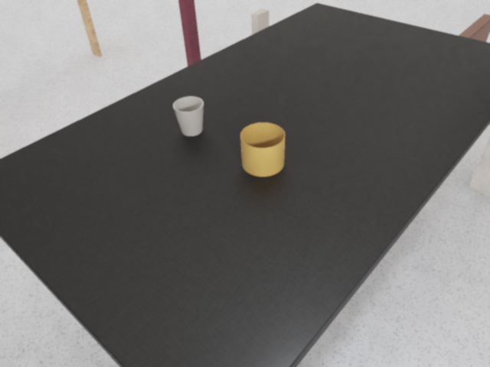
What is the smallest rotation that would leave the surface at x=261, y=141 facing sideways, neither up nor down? 0°.
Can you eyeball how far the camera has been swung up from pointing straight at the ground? 49°.
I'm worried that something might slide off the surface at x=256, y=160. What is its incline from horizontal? 90°.
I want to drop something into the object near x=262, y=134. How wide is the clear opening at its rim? 0.10 m.
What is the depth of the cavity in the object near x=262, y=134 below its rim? 0.08 m.
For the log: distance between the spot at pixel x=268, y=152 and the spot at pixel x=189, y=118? 0.26 m.
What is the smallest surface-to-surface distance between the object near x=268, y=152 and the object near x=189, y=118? 0.15 m.
